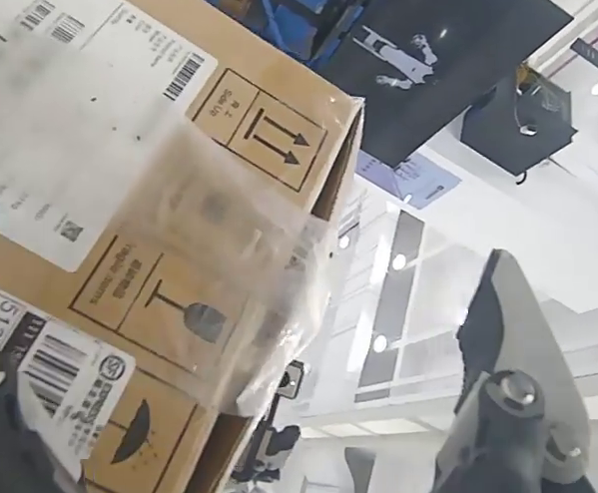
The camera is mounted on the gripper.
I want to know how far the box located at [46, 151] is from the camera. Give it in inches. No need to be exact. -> 6 in.
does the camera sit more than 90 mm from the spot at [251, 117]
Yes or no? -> Yes.
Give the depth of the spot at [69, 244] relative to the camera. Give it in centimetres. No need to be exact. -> 14 cm.
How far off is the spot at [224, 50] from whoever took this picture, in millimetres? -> 186 mm.
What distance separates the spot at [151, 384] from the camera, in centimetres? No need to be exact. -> 14 cm.
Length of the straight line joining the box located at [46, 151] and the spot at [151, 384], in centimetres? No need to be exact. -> 8 cm.
